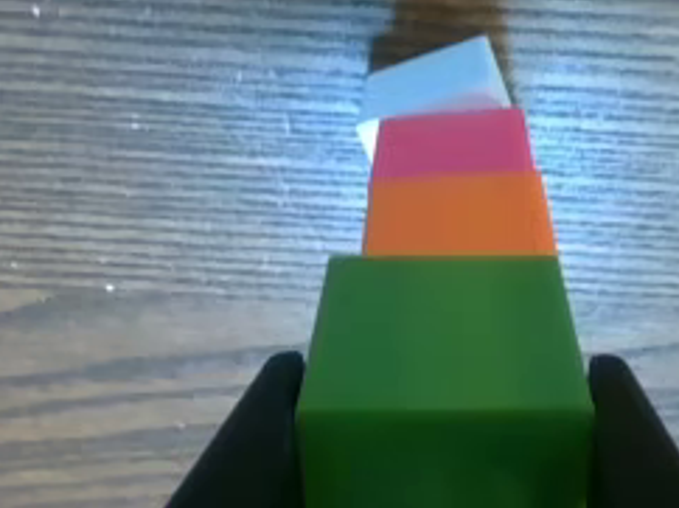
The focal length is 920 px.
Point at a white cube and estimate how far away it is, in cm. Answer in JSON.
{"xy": [441, 79], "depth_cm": 16.7}
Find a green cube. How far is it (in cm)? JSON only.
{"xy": [441, 374], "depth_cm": 8.3}
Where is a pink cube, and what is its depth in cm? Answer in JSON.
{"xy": [447, 141], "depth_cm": 13.9}
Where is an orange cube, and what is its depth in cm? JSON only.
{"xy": [455, 211], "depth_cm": 11.9}
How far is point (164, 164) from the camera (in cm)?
19.4
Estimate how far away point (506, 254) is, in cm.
10.7
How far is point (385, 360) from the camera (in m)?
0.09
